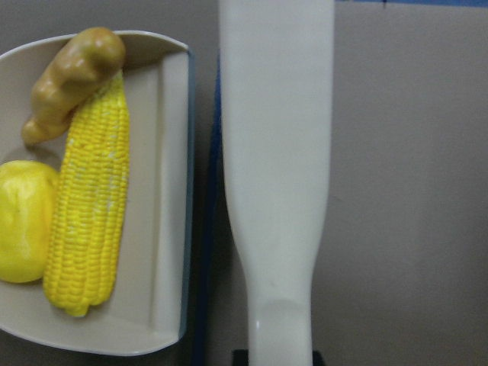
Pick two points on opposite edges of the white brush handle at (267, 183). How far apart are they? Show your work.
Physical span ≈ 3.6 cm
Edges: (225, 183), (328, 183)
Span in pixels = 328 − 225 = 103 px
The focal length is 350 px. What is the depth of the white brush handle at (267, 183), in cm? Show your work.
Depth = focal length × physical span ÷ span in pixels = 350 × 3.6 ÷ 103 = 12.2 cm
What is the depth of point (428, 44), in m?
0.278
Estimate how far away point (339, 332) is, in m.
0.298
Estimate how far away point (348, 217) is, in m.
0.291
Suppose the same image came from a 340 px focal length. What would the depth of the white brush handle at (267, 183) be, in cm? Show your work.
Depth = focal length × physical span ÷ span in pixels = 340 × 3.6 ÷ 103 = 11.9 cm
